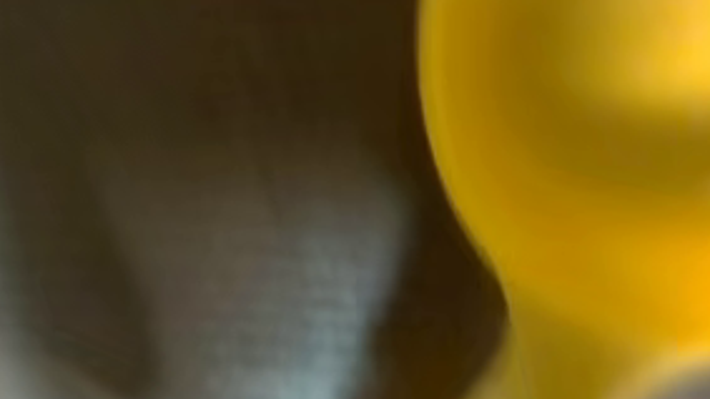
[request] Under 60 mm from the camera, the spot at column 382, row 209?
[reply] Nope.
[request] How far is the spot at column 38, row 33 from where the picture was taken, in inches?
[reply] Looks like 3.7 in.
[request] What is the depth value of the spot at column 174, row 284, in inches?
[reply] 4.1 in from the camera.
